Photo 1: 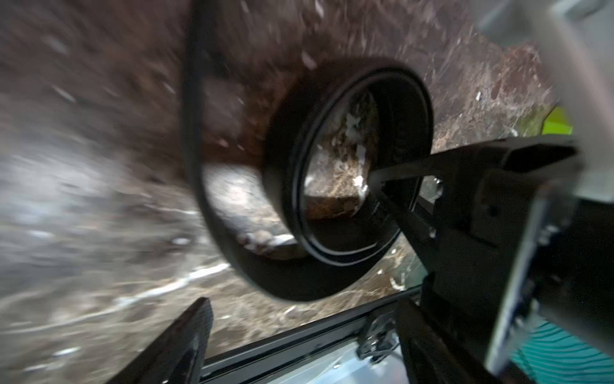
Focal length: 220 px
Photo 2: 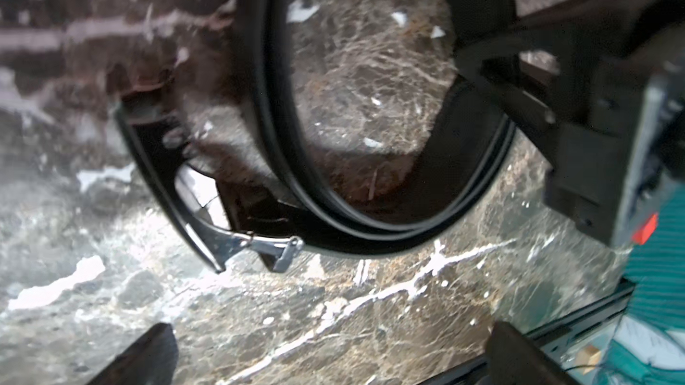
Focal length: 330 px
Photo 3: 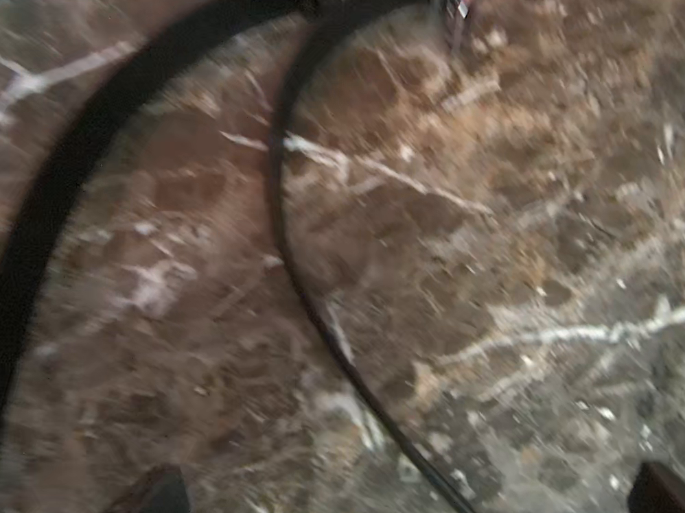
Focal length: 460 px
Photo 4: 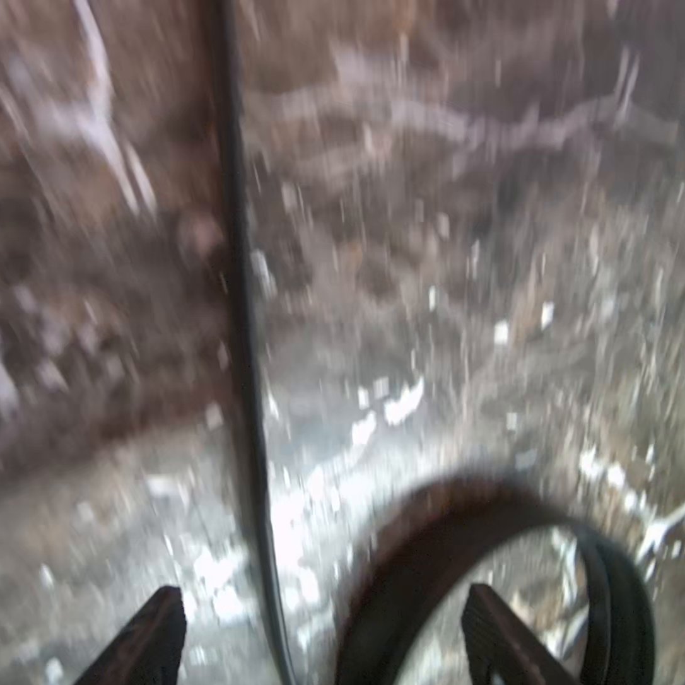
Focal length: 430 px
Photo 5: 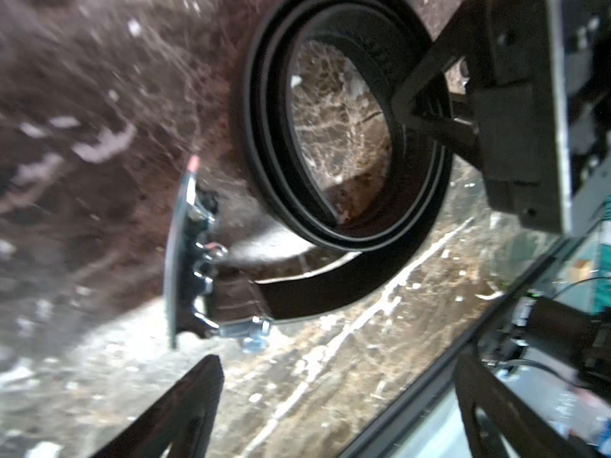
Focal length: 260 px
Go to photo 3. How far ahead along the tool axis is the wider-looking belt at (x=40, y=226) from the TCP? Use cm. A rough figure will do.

Ignoring sideways offset, the wider-looking belt at (x=40, y=226) is ahead of the fingertips along the gripper's pointing direction by 16 cm.

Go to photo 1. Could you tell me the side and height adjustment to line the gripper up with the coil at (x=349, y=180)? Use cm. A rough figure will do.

The gripper is lined up with the coil at (x=349, y=180) once it moves 3 cm right and 2 cm up.

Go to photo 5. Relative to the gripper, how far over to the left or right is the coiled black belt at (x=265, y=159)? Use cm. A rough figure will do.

Measured sideways from the fingers, the position of the coiled black belt at (x=265, y=159) is 3 cm left.

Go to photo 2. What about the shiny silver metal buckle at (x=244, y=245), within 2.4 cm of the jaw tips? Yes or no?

no

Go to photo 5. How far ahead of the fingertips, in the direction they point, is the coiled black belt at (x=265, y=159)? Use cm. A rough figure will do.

Along where the gripper points, the separation between its tips and the coiled black belt at (x=265, y=159) is 4 cm.

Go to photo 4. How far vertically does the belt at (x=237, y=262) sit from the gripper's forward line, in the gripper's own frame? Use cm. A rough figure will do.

To bring the jaws onto the belt at (x=237, y=262) vertically in the wrist view, the gripper should travel 5 cm up.

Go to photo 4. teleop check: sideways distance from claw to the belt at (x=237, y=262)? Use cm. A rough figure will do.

The side-to-side move that centers the gripper on the belt at (x=237, y=262) is 3 cm left.

